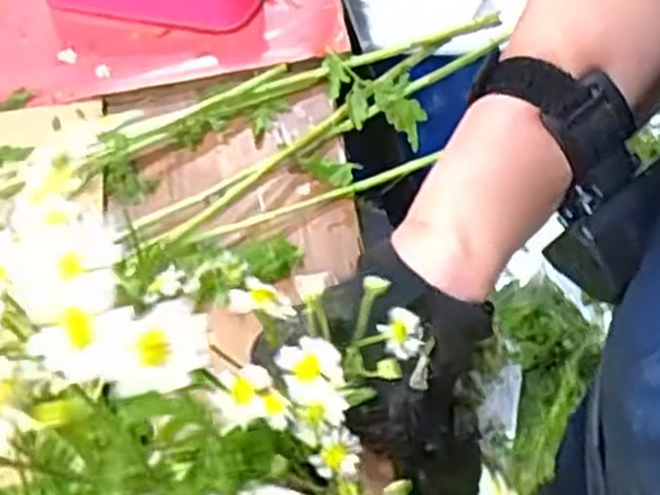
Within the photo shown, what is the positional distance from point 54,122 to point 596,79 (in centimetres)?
51.1

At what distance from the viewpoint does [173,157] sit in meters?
0.689

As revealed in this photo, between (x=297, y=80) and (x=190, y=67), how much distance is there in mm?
102

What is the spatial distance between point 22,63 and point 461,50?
387mm

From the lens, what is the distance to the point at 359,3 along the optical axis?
105.6 cm

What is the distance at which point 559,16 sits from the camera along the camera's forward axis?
0.346 meters

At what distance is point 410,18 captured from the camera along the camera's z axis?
1.070 metres

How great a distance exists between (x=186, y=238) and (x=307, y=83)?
17.9 centimetres

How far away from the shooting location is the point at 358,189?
646 mm

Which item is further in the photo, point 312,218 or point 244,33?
point 244,33

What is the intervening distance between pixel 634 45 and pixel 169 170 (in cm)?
43.5

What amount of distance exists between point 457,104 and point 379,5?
1.412 feet

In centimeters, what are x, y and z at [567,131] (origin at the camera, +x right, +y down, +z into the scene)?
(9.8, -4.8, 33.9)

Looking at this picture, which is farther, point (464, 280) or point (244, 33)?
point (244, 33)

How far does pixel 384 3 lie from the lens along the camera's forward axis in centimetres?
108.2

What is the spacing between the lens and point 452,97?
70.0 cm

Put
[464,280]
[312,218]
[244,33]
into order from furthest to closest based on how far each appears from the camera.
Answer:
[244,33] > [312,218] > [464,280]

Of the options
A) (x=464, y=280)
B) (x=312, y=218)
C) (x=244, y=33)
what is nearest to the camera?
(x=464, y=280)

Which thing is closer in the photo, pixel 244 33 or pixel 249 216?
pixel 249 216

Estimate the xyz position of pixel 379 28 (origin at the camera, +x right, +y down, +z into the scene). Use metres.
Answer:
(0.064, -0.281, 1.056)

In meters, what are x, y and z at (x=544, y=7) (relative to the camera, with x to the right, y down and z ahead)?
(0.093, -0.104, 0.352)

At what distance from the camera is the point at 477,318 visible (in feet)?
1.051

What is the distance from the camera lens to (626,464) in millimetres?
330
